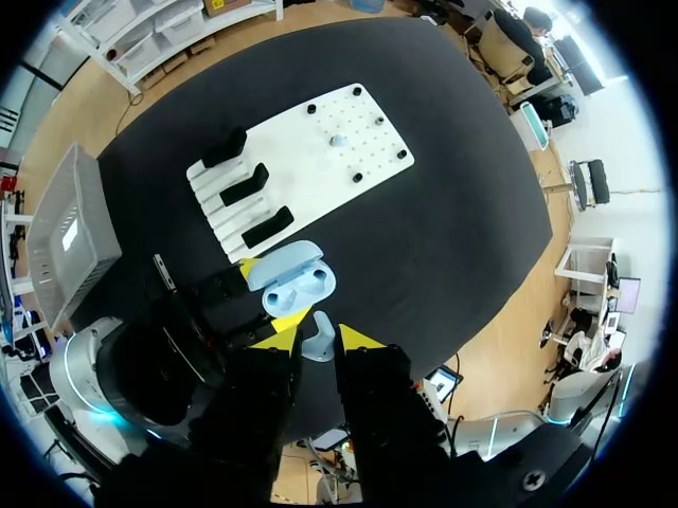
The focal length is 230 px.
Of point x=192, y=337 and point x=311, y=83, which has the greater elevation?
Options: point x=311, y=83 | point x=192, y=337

point x=192, y=337

